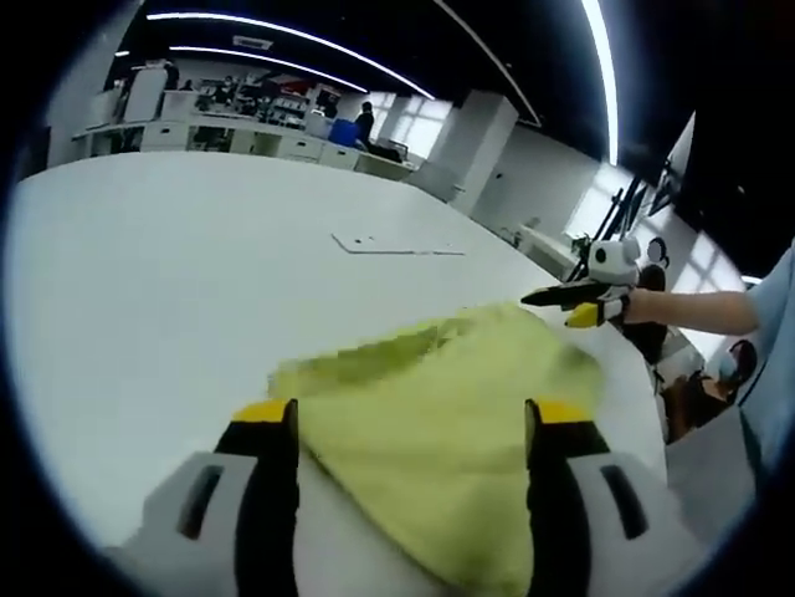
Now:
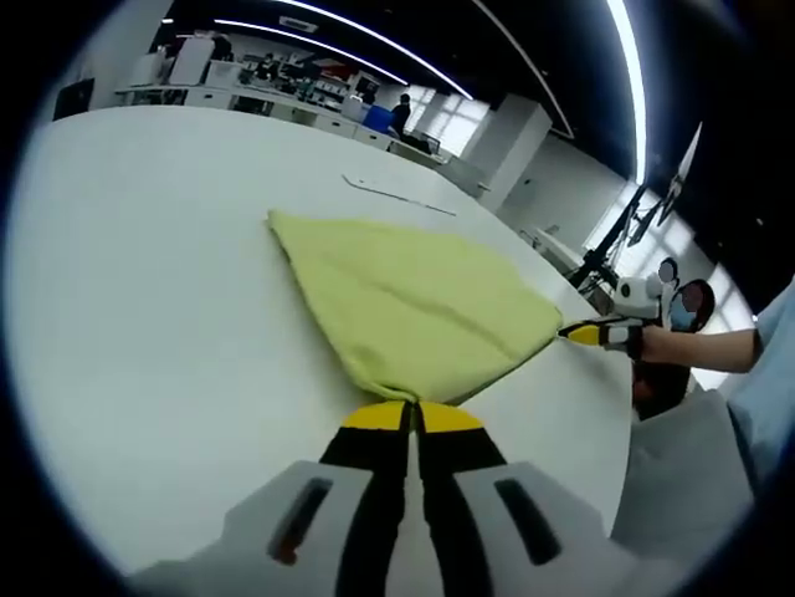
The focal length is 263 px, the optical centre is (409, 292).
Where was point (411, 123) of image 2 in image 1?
[375, 131]
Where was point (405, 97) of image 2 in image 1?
[367, 105]
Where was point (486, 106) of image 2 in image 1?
[449, 104]
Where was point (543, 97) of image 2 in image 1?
[508, 90]
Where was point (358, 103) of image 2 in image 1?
[321, 118]
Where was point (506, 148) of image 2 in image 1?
[475, 145]
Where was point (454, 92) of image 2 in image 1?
[415, 94]
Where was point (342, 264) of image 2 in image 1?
[407, 452]
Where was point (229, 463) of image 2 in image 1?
out of view
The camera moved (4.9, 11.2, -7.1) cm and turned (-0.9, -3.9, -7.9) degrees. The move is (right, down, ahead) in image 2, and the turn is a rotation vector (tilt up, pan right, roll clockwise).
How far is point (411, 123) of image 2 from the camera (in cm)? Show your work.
Match in image 1: (375, 131)
Lens distortion: too large to triangulate
Estimated depth ~ 605.4 cm
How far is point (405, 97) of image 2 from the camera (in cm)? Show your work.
Match in image 1: (367, 105)
Lens distortion: too large to triangulate
Estimated depth ~ 417.0 cm
